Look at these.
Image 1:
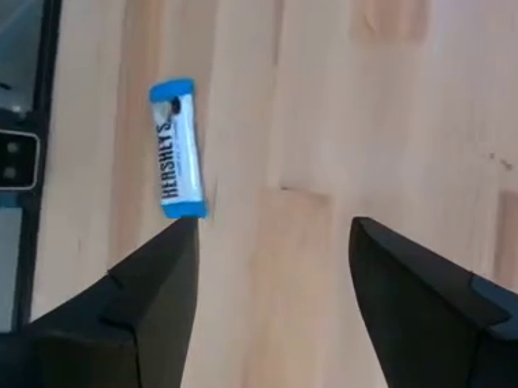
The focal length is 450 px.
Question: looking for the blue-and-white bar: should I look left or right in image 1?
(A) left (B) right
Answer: (A)

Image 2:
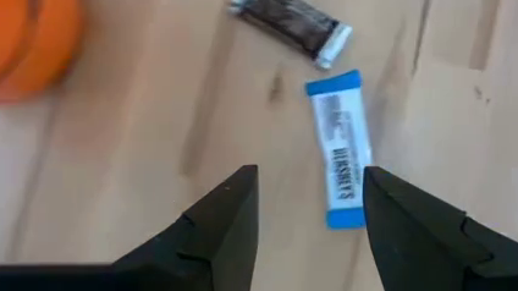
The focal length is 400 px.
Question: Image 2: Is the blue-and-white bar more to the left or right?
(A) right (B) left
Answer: (A)

